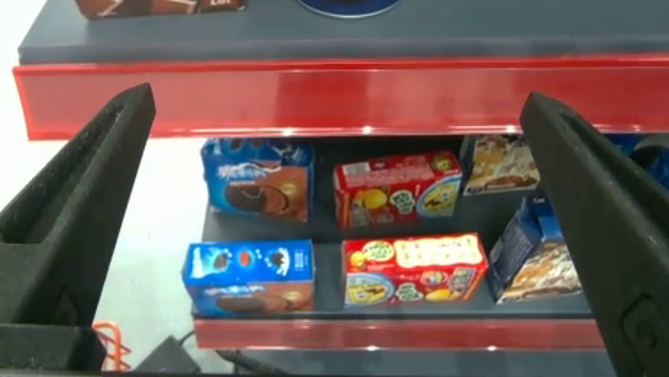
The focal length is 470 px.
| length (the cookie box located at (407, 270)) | 14.3 cm. |
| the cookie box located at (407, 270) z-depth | 47.4 cm. |
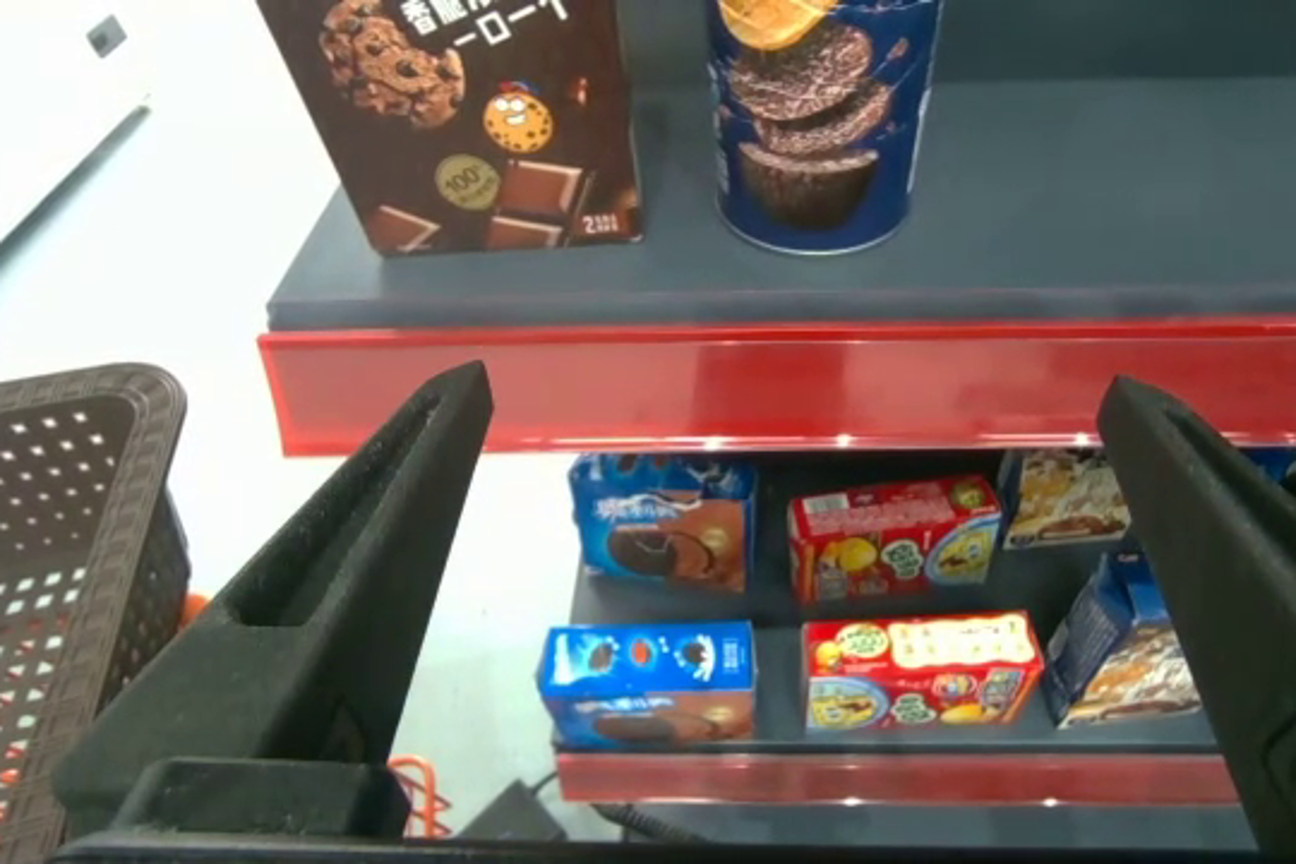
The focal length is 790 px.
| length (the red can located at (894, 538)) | 14.0 cm. |
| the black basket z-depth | 32.9 cm. |
